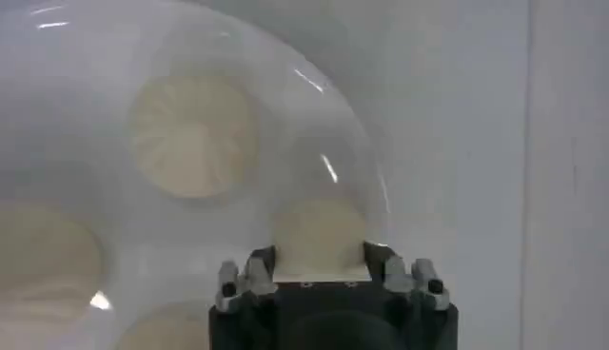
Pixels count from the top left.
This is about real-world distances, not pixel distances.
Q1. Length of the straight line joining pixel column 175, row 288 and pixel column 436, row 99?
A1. Estimated: 26.5 centimetres.

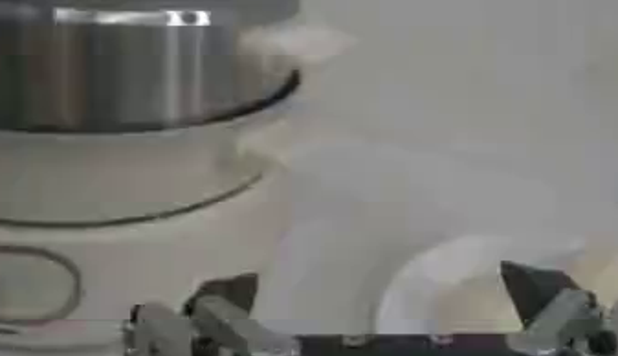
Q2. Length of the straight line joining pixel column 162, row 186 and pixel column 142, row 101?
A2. Estimated: 5.6 centimetres.

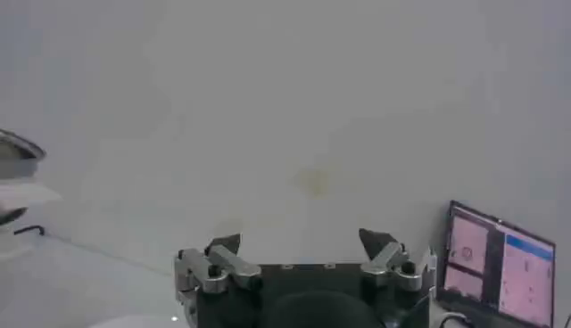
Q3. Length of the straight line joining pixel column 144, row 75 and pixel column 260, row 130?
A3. Estimated: 28.5 centimetres.

